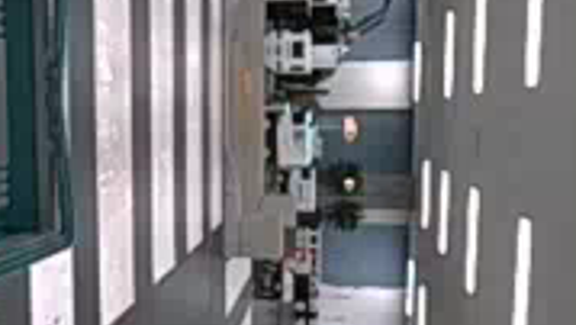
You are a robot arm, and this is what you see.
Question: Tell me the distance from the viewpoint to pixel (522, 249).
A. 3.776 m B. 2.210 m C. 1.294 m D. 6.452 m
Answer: D

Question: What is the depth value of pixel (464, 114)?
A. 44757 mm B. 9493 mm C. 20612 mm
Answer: B

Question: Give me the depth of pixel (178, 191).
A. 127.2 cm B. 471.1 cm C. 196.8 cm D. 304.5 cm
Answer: B

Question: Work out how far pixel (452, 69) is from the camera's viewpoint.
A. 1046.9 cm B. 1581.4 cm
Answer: A

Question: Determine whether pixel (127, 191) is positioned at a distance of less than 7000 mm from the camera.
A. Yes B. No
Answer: A

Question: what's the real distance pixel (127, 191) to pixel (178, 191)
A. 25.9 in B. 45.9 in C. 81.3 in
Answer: B

